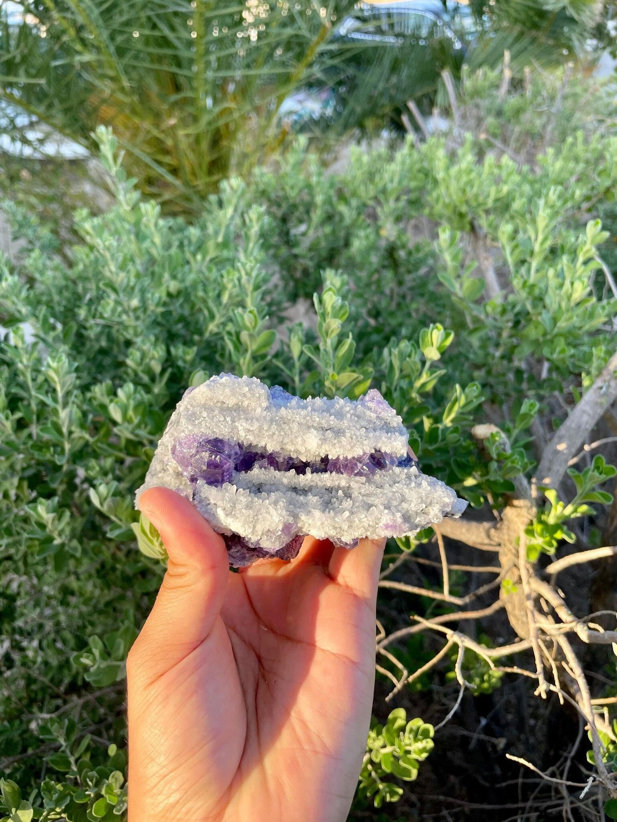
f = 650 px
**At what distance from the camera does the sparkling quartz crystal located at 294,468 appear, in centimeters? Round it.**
24 cm.

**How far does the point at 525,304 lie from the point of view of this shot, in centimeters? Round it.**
33 cm.

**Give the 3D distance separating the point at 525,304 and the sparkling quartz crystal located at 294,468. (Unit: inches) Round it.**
7 in.

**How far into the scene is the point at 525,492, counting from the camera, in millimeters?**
294 mm.

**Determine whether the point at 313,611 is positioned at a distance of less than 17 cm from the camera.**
No.

